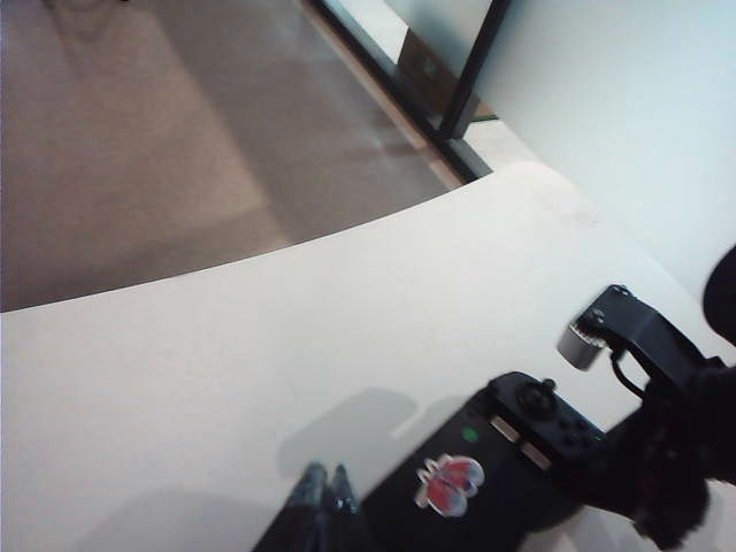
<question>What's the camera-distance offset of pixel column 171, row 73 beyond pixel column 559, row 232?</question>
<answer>around 125.2 centimetres</answer>
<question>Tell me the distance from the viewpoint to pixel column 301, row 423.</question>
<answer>around 36.3 centimetres</answer>
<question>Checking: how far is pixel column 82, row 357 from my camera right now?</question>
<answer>around 34.9 centimetres</answer>
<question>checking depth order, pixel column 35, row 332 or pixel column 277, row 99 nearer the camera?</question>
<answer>pixel column 35, row 332</answer>
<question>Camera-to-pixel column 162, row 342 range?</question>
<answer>around 37.2 centimetres</answer>
